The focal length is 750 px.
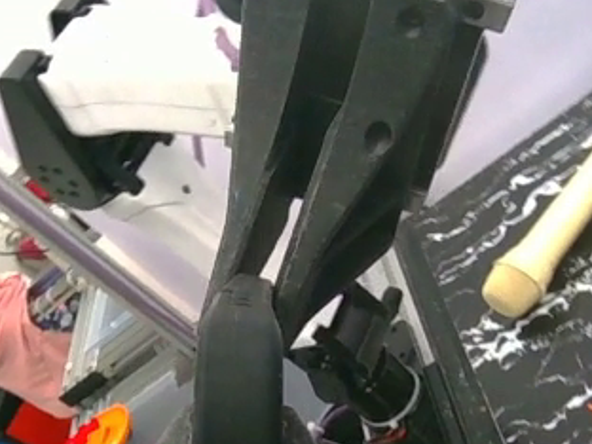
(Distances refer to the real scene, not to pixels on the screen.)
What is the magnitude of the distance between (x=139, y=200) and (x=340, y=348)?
0.659ft

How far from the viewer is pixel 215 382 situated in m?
0.101

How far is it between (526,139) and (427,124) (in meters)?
0.623

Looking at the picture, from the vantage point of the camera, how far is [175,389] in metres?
0.979

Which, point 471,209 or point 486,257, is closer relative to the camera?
point 486,257

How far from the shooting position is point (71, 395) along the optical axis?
114.7cm

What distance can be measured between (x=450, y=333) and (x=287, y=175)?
0.506 metres

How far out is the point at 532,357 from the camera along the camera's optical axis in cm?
62.8

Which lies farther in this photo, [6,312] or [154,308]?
[6,312]

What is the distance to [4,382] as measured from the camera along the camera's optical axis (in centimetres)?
147.9

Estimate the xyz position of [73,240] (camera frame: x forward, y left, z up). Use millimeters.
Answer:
(879, 267, -22)

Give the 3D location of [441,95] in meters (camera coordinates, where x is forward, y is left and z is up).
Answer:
(0.245, -0.045, 0.039)

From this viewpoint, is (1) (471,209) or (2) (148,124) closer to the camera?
(2) (148,124)

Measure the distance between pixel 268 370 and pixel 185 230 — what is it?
0.439 m

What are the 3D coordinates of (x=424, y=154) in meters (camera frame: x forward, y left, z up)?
(0.261, -0.043, 0.022)

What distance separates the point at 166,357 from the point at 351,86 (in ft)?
2.963

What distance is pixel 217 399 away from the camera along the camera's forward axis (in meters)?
0.099

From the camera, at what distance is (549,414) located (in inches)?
22.75

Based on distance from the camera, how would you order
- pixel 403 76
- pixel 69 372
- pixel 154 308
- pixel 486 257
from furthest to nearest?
pixel 69 372 → pixel 154 308 → pixel 486 257 → pixel 403 76

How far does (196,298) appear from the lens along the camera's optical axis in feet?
3.206

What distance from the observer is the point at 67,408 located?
1493 millimetres

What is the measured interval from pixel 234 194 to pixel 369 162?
0.042 meters

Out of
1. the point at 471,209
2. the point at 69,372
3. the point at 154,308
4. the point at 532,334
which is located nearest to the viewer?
the point at 532,334
